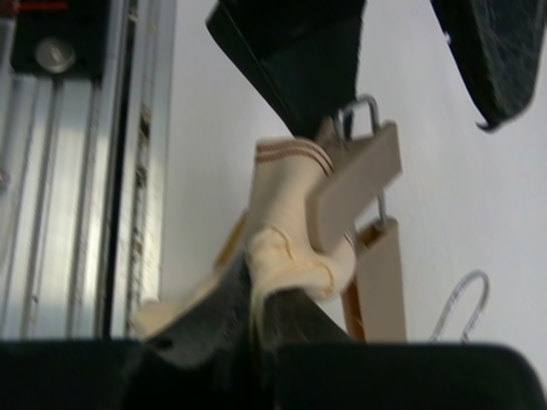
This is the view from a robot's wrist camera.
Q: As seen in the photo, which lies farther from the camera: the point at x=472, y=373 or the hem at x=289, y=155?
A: hem at x=289, y=155
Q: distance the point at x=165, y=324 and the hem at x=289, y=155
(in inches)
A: 7.9
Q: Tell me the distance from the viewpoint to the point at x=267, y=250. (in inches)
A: 4.9
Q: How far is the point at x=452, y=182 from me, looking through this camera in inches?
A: 14.7
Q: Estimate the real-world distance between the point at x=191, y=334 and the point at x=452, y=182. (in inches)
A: 13.4
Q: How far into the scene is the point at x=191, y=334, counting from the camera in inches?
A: 3.1
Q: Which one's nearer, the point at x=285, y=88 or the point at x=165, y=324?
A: point at x=285, y=88
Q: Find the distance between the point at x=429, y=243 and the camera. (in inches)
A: 14.1
